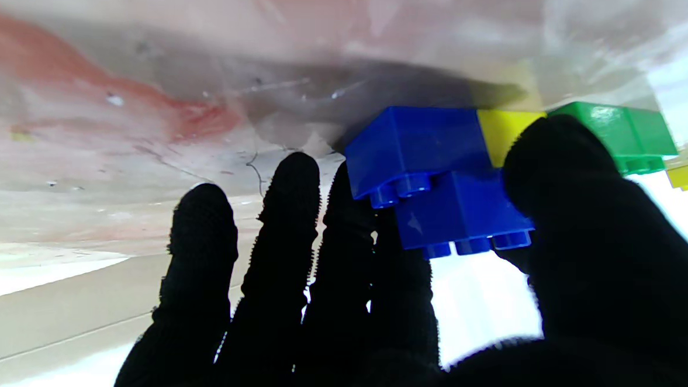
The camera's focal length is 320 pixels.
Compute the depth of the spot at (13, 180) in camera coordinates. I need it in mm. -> Roughly 95 millimetres.
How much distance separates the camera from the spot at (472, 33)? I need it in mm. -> It's 65 millimetres away.
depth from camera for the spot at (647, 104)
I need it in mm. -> Estimated at 124 millimetres.
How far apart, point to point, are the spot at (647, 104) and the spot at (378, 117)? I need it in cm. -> It comes to 10.9 centimetres.
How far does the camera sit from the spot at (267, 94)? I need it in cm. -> Close to 7.3 centimetres.
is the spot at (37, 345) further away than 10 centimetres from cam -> yes
